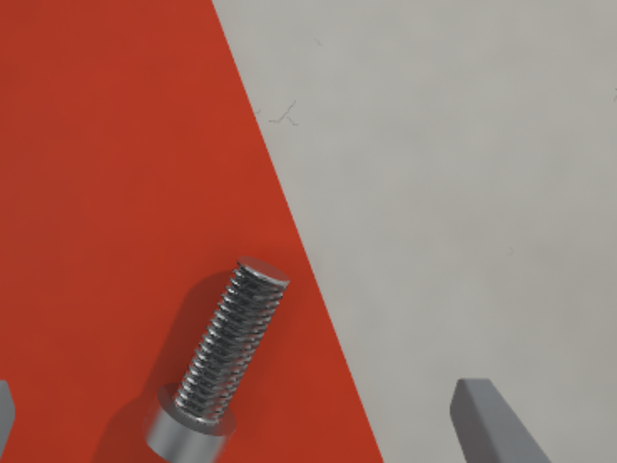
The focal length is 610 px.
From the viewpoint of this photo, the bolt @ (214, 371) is 20.5 cm away.
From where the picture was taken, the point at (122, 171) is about 21.5 cm away.
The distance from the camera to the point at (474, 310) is 22.9 cm.
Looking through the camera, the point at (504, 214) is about 22.3 cm away.
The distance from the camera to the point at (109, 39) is 20.7 cm.
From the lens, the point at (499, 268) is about 22.6 cm away.
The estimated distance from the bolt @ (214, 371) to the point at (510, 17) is 15.2 cm.
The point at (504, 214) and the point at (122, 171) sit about 13.5 cm from each other.
